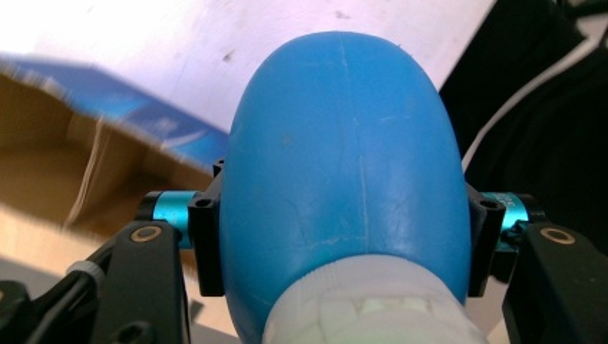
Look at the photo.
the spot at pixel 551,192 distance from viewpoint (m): 0.436
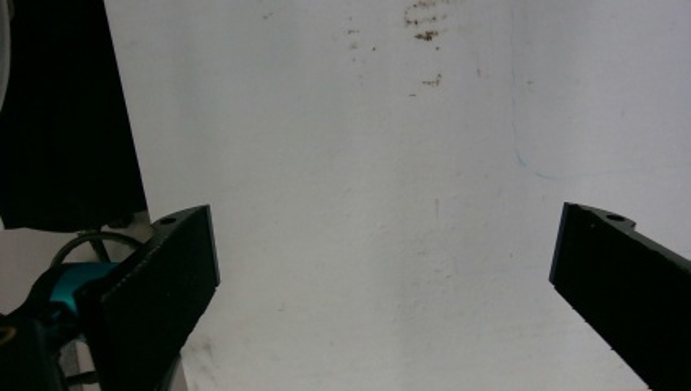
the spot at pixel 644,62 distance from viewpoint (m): 0.257
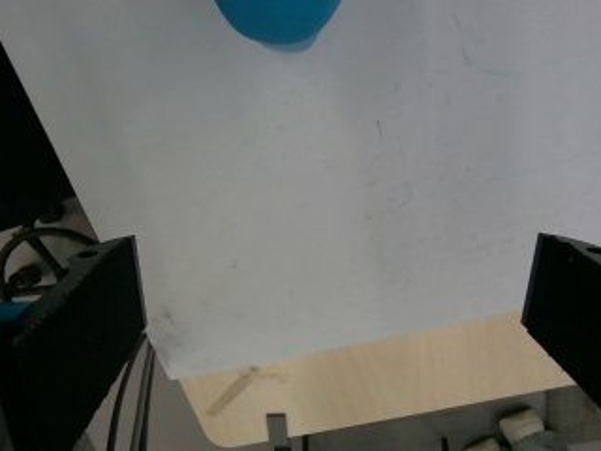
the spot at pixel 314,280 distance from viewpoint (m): 0.341
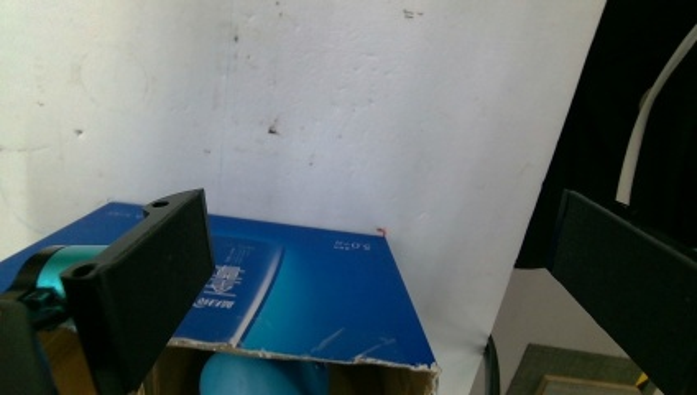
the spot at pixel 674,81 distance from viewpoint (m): 0.370
